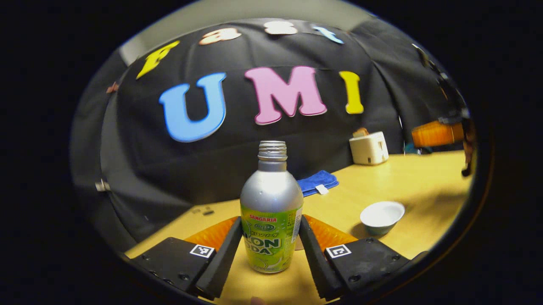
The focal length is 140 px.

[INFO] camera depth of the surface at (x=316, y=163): 64 cm
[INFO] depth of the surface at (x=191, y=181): 53 cm
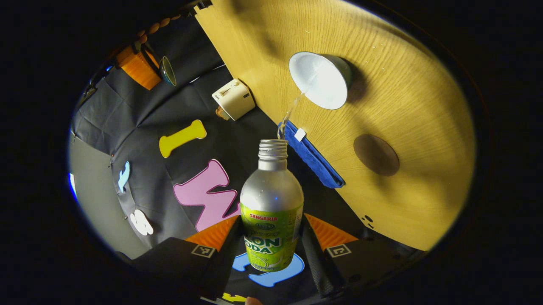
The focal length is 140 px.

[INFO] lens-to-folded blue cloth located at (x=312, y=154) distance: 44 cm
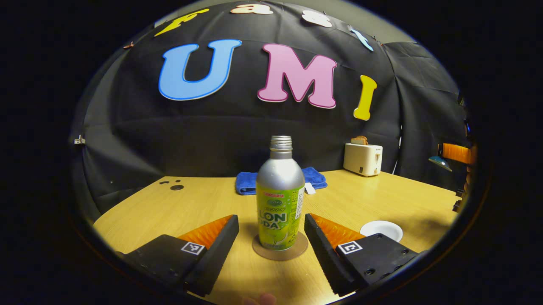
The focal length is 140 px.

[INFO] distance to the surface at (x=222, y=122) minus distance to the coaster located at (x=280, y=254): 29 cm
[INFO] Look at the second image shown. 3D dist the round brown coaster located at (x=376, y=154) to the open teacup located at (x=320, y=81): 16 cm
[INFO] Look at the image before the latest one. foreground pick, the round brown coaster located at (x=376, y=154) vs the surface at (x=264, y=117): The round brown coaster located at (x=376, y=154)
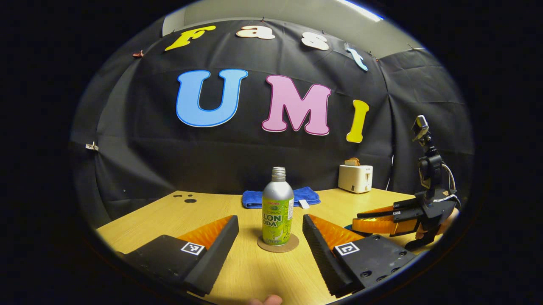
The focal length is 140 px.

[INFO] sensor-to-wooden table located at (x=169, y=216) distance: 29 cm
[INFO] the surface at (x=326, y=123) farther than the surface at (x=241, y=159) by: 9 cm
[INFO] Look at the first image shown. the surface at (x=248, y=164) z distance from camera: 56 cm
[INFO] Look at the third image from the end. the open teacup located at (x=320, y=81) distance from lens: 12 cm
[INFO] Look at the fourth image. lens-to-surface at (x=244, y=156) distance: 57 cm
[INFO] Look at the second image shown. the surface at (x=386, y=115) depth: 11 cm
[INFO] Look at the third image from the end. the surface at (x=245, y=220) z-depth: 10 cm
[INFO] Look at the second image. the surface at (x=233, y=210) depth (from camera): 50 cm
